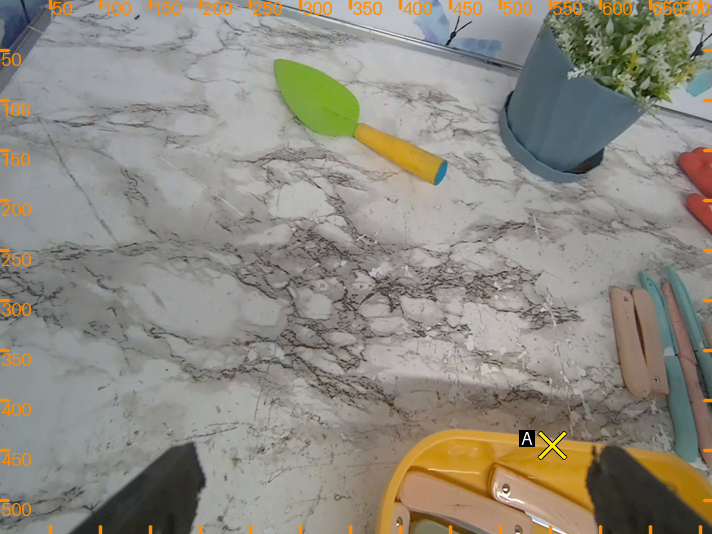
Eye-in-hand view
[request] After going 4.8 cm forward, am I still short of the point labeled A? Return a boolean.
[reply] true
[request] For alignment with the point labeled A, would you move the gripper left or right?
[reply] I'd say right.
